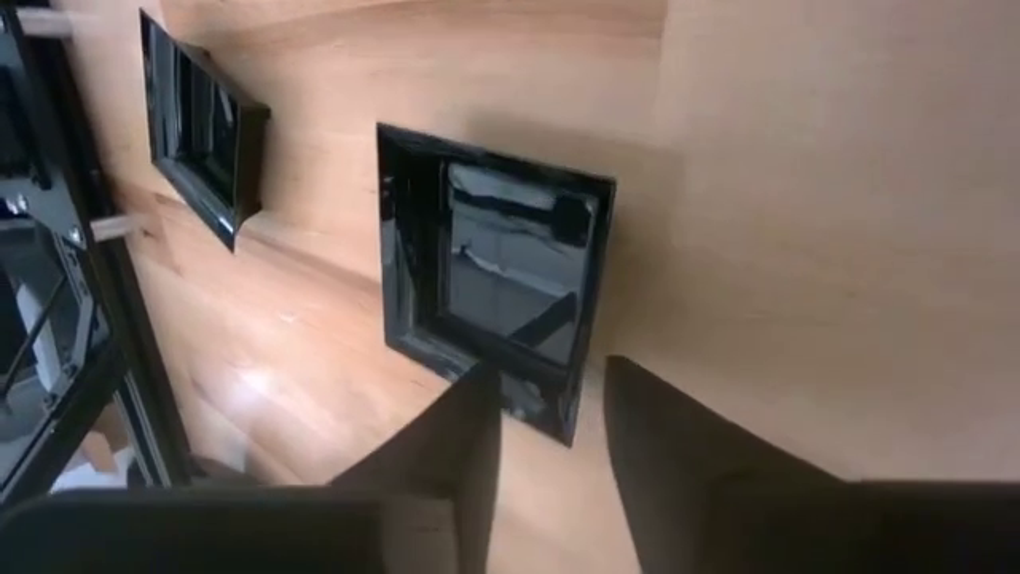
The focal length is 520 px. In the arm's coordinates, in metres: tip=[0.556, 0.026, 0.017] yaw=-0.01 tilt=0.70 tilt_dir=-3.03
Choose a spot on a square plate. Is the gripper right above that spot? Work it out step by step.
Square plate: pixel (491, 276)
Spot straight below the gripper: (565, 371)
Offset right in the image ≈ -0.024 m
Offset up in the image ≈ 0.014 m
Image right, in the arm's axes = (cos(yaw), sin(yaw)) = (cos(-0.01), sin(-0.01)) = (1.000, -0.010)
Image up, in the arm's axes = (-sin(yaw), cos(yaw)) = (0.010, 1.000)
Move = offset right × image right + offset up × image up = -0.024 × (1.000, -0.010) + 0.014 × (0.010, 1.000) = (-0.024, 0.014) m
Goal = tip + move = (0.556, 0.026) + (-0.024, 0.014) = (0.532, 0.040) m
Distance to move = √((-0.024)² + 0.014²) = 0.028 m
Lined up (within 0.02 m)? 0.028 ≥ 0.02, so no
